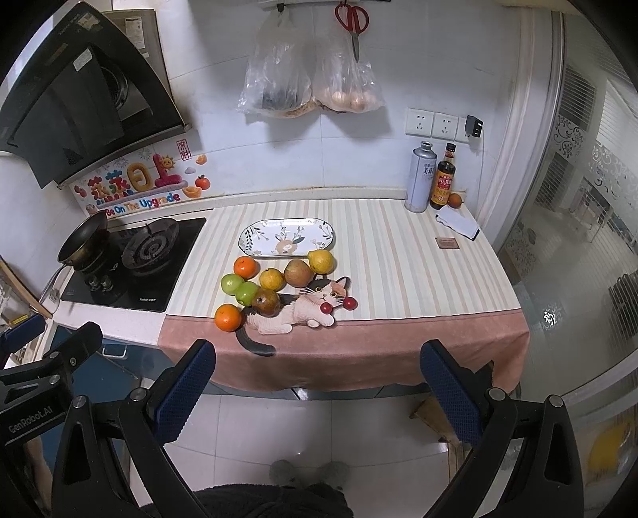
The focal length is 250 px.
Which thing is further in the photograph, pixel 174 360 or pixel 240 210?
pixel 240 210

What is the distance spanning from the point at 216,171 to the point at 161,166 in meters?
0.234

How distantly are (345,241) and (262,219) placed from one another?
0.974 feet

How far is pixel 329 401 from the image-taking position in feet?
3.659

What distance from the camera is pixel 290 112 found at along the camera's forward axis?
583 mm

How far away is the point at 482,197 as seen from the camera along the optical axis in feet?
2.430

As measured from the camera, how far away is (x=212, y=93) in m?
0.549

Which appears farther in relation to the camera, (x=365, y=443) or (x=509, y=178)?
(x=365, y=443)

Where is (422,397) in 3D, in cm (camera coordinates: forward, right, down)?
(109.1, 55.1, 66.9)

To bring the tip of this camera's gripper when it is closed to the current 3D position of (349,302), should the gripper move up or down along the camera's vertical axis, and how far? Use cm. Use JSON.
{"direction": "down", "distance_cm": 3.7}

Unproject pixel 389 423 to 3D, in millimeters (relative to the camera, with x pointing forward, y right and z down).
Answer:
(1019, 360, 759)

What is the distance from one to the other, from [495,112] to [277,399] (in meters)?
1.551

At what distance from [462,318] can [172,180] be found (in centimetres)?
105.7

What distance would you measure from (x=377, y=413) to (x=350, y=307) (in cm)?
83.1

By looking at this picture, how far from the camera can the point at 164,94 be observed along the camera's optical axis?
17.09 inches

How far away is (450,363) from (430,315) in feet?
1.653

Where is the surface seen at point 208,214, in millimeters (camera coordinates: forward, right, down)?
(863, -417, -217)

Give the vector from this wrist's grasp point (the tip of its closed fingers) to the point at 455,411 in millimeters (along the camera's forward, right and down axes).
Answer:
(-57, 52, 17)

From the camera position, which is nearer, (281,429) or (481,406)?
(481,406)

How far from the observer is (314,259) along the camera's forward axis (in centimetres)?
60.9

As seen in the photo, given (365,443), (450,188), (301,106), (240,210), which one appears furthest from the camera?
(365,443)

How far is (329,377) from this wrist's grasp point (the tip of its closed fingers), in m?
0.506

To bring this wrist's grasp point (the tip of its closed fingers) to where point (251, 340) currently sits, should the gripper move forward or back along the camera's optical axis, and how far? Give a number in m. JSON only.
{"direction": "forward", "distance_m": 0.400}

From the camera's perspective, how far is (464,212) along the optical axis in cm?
78.1

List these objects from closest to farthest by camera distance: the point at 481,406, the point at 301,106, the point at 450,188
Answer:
the point at 481,406 < the point at 301,106 < the point at 450,188

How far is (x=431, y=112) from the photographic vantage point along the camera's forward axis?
584 mm

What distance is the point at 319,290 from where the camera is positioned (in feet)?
2.000
